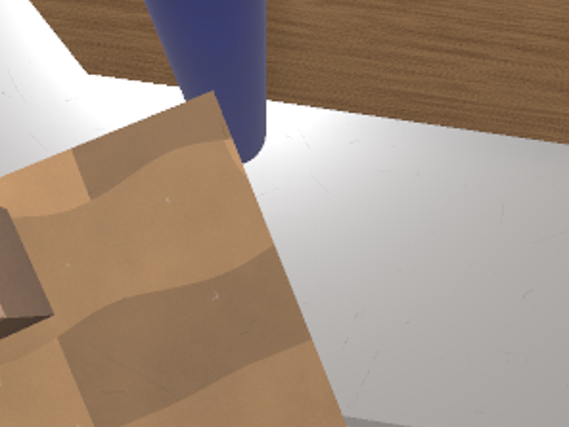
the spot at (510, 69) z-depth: 84.1 centimeters
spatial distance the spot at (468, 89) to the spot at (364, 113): 20.1 centimeters
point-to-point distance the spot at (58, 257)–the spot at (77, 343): 3.0 centimeters
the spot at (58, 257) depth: 26.4 centimeters
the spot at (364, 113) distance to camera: 110.0 centimeters
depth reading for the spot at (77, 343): 26.1 centimeters
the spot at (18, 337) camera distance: 26.0 centimeters
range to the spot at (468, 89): 92.5 centimeters
